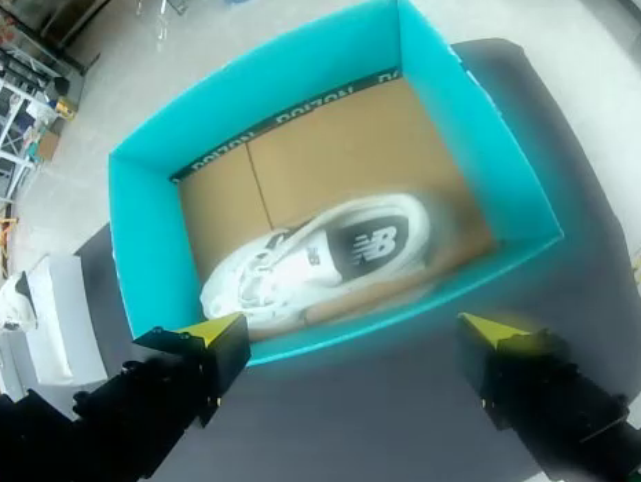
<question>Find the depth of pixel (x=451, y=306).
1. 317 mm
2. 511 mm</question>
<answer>1</answer>
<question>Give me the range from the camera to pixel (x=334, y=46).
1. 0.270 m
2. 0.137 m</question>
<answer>1</answer>
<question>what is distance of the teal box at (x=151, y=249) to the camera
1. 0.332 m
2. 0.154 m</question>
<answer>1</answer>
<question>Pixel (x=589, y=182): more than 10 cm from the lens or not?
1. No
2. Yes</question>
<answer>2</answer>
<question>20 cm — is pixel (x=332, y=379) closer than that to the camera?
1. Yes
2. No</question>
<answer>2</answer>
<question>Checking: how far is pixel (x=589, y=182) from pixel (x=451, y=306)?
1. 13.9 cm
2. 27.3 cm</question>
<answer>2</answer>
